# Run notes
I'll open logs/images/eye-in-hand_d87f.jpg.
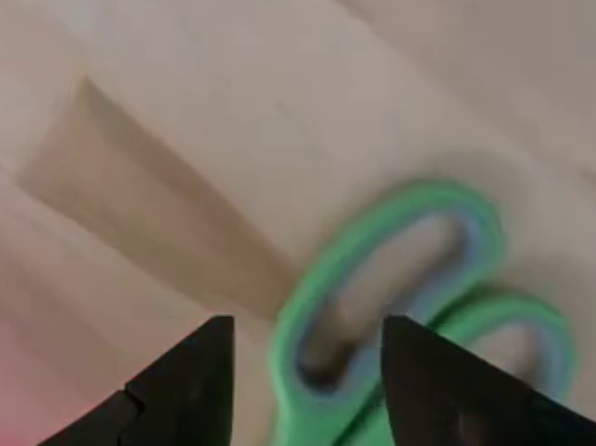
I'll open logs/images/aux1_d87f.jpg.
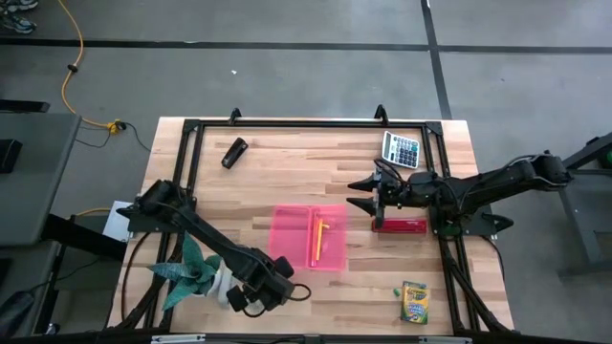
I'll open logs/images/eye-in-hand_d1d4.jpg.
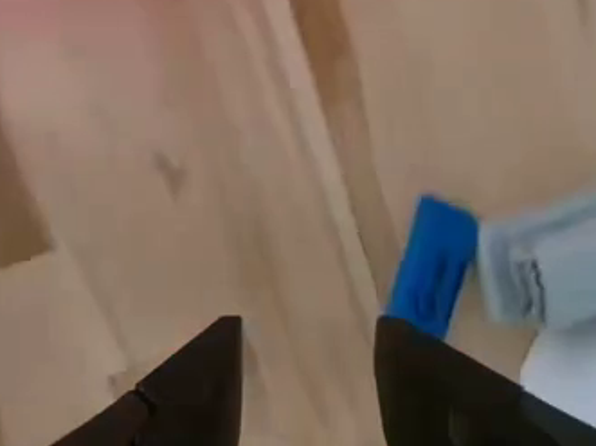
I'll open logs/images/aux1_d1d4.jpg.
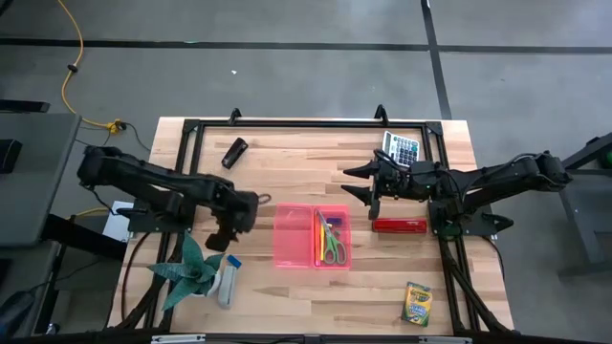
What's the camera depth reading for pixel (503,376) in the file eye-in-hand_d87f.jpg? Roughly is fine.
~8 centimetres
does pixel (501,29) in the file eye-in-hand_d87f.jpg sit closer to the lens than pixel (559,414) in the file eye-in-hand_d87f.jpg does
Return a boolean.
false
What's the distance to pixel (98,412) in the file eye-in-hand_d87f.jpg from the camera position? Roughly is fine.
~7 centimetres
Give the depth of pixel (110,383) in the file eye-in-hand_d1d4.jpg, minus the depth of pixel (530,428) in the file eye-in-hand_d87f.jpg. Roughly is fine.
11 centimetres
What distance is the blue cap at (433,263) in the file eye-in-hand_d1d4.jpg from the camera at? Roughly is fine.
~21 centimetres
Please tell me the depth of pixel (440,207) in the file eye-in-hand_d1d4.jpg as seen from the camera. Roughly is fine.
~21 centimetres
